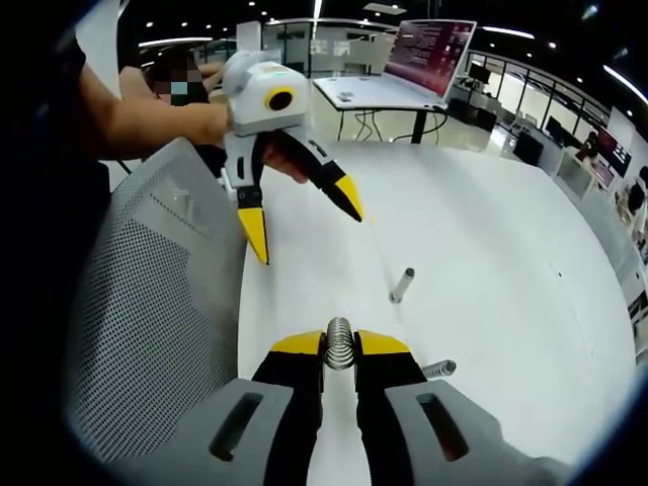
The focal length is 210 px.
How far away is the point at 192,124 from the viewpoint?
20.0cm

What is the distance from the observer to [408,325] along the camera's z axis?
0.22 m

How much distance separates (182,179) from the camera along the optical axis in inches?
8.30

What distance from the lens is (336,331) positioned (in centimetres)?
11.5

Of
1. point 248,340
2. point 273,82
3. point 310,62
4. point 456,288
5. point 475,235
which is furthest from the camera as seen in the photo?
point 310,62

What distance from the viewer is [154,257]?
0.543 ft

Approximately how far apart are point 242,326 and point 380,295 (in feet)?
0.54

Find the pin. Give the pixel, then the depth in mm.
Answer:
(402,287), 212 mm

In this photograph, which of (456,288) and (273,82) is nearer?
(273,82)

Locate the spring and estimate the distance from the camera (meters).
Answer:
[339, 343], 0.104 meters

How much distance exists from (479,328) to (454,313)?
4.4 cm

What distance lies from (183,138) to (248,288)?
213 millimetres

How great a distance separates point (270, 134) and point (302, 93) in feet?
0.19

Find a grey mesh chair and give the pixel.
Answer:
(153, 285)

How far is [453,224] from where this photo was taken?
0.33 meters

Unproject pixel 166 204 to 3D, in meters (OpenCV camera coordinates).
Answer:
(-0.189, -0.041, 0.189)

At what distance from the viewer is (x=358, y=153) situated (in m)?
0.48

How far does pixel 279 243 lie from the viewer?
0.29m

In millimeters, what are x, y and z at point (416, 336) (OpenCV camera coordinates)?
(93, 107, 210)

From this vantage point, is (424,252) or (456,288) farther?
(424,252)
